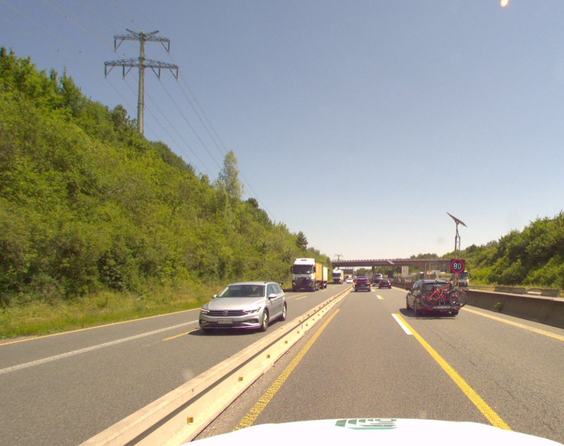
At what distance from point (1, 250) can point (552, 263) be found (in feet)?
214

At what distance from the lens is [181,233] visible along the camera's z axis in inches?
1243

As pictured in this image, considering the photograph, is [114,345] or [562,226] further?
[562,226]

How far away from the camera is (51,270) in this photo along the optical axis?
60.5 feet

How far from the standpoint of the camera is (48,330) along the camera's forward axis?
507 inches

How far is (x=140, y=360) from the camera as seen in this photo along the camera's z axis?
764cm

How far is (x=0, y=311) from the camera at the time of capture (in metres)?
13.7

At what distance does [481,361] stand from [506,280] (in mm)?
72086

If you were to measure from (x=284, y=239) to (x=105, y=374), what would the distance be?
6942 centimetres

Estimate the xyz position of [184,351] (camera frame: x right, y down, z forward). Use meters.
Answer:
(-1.98, 2.70, 8.37)

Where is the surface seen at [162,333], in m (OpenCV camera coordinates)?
(-3.32, 3.19, 11.59)

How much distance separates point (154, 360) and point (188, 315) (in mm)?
9608

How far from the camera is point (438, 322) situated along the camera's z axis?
11.7 metres

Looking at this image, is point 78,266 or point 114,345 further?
point 78,266

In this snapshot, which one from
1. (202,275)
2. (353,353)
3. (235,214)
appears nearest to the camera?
(353,353)

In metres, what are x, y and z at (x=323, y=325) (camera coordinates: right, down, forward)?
(1.40, 3.27, 11.98)

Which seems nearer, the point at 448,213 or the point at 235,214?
the point at 448,213

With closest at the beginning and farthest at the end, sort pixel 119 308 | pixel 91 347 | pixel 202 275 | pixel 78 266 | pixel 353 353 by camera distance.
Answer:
pixel 353 353, pixel 91 347, pixel 119 308, pixel 78 266, pixel 202 275

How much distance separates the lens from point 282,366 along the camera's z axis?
259 inches

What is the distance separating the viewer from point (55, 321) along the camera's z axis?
13668 mm

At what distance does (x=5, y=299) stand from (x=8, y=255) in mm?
1575

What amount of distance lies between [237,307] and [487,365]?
308 inches

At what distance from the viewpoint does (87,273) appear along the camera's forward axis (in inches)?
774
